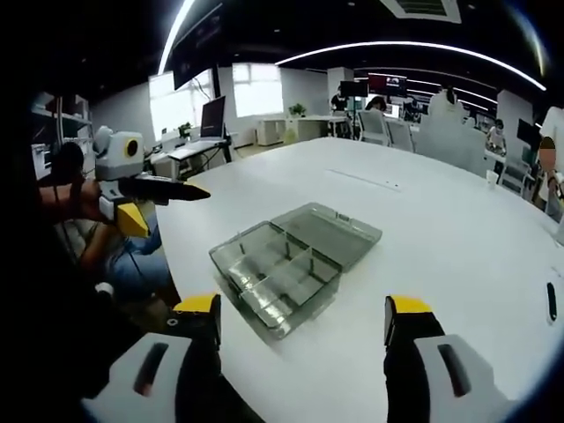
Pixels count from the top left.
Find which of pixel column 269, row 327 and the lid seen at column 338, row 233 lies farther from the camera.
The lid seen at column 338, row 233
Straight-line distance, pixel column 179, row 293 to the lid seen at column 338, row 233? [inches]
11.7 inches
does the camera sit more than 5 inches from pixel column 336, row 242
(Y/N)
Y
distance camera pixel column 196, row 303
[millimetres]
91 millimetres
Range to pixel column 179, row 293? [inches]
9.5 inches
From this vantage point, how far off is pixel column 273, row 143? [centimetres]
480.5 centimetres
